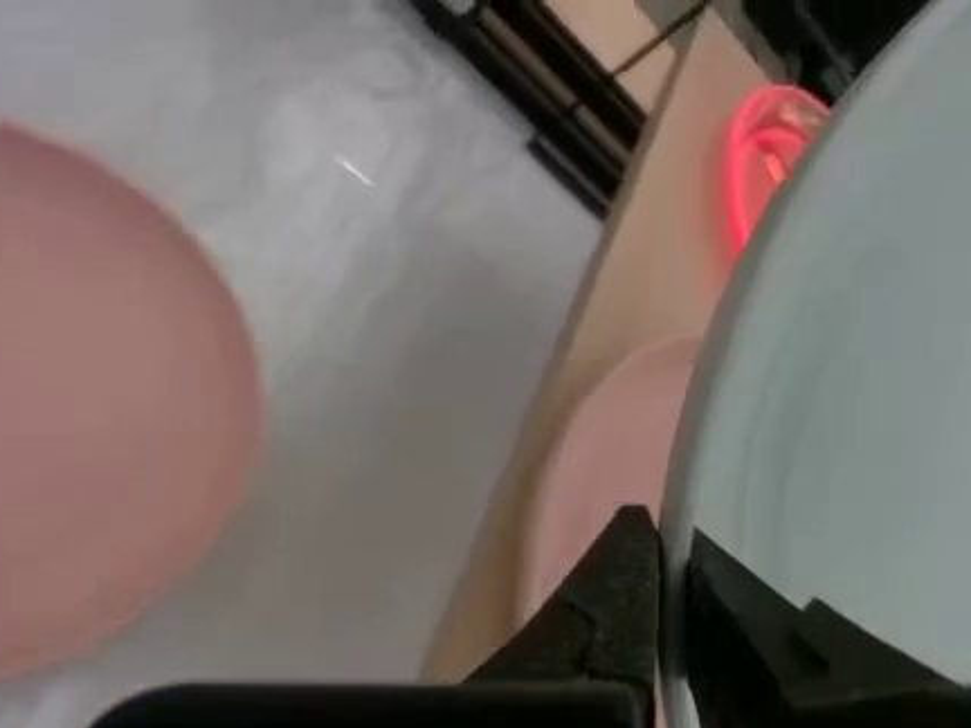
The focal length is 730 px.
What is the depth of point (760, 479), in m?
0.118
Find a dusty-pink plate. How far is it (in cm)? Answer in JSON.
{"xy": [61, 374], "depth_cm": 26.9}
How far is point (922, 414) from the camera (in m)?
0.130
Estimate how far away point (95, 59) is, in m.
0.300
